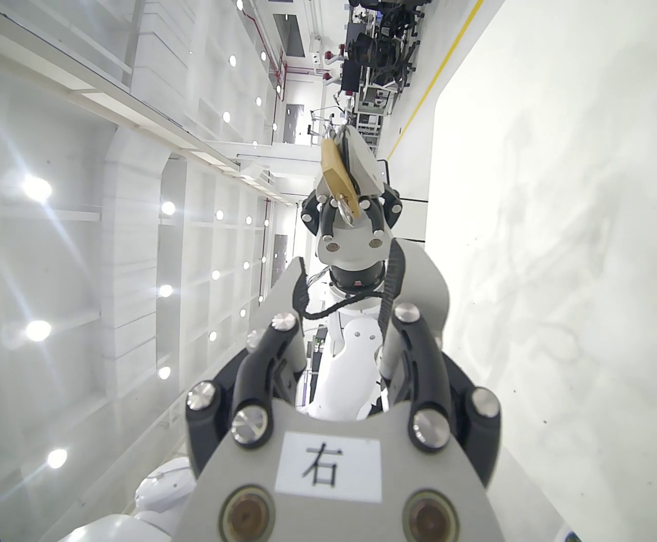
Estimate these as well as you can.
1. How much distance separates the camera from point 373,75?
4.64 meters.
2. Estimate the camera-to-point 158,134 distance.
3.61 meters.
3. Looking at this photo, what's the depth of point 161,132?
3.52 meters.
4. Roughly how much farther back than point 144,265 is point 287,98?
3.21 meters.
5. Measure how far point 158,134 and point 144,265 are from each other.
2.09 meters.
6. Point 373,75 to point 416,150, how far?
2.36 meters.
